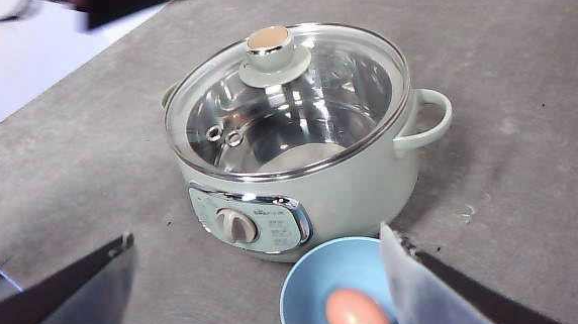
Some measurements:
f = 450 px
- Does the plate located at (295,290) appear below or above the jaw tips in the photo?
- below
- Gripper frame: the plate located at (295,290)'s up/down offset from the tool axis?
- down: 171 millimeters
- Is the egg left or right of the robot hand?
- right
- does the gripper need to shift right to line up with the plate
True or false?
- true
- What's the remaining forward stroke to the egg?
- about 171 millimeters
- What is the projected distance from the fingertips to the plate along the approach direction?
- about 202 millimeters
